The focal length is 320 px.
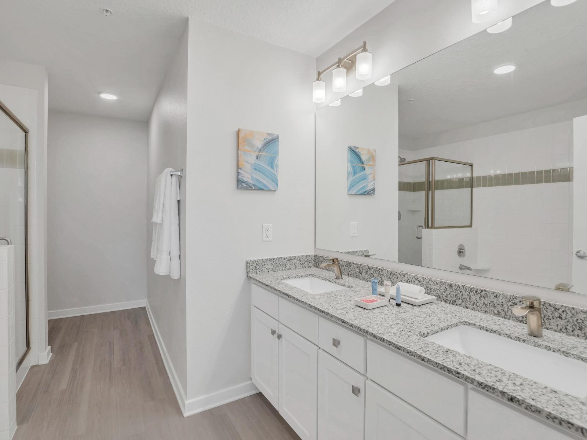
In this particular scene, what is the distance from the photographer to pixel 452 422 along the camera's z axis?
34.9 inches

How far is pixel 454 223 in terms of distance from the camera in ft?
5.04

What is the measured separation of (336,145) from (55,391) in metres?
2.65

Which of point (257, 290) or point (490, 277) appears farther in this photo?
point (257, 290)

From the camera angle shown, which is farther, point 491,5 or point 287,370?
point 287,370

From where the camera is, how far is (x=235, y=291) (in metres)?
2.13

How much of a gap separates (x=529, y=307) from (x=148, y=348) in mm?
2988

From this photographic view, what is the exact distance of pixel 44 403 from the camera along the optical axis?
2.09 metres

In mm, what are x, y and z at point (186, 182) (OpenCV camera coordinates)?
(-653, -233, 1943)

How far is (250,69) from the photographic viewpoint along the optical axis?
84.7 inches

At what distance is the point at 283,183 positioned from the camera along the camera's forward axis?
230 cm

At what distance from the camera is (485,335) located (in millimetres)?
1187

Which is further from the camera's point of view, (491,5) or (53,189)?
(53,189)

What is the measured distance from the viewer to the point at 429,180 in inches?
64.8

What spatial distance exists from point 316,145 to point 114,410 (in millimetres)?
2260

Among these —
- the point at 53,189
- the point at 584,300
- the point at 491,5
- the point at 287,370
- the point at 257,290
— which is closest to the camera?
the point at 584,300

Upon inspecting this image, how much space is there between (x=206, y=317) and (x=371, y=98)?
5.69 feet

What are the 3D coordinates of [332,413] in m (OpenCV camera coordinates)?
(0.17, 0.83, 1.35)

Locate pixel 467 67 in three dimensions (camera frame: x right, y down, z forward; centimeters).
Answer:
(80, -71, 147)

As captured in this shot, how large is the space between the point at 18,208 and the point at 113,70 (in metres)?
1.34

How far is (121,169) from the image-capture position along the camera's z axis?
4.08 meters

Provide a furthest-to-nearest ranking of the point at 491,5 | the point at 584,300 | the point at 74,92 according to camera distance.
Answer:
the point at 74,92, the point at 491,5, the point at 584,300

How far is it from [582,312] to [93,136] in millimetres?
4681
